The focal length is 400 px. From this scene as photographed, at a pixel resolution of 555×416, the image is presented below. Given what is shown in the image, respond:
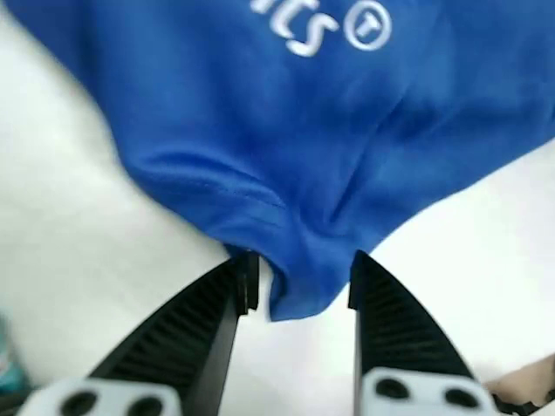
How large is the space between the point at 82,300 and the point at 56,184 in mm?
54

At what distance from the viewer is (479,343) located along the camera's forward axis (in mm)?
192

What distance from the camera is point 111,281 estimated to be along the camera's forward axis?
0.163 metres

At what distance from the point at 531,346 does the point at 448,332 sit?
4.4cm

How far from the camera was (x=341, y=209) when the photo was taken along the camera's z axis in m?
0.152

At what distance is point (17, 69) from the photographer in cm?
12.7

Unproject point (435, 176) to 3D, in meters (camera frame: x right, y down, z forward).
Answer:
(0.058, -0.012, 0.147)

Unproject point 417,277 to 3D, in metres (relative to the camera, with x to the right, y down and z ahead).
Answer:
(0.060, 0.030, 0.171)

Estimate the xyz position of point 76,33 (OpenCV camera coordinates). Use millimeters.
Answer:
(-61, -53, 119)

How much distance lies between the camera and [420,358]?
8.6 centimetres

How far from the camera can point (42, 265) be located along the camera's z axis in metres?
0.159

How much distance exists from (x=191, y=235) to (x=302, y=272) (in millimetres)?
46

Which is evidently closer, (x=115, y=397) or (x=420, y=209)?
(x=115, y=397)

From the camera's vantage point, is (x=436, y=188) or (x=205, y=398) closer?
(x=205, y=398)

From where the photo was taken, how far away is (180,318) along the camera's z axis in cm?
9.8

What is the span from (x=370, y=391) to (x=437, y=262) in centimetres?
10.6

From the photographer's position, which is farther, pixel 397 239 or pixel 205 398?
pixel 397 239

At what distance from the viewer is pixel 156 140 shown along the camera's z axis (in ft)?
0.436

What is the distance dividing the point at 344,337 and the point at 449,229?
0.068 meters

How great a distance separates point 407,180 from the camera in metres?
0.148

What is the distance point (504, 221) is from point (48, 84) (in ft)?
0.573
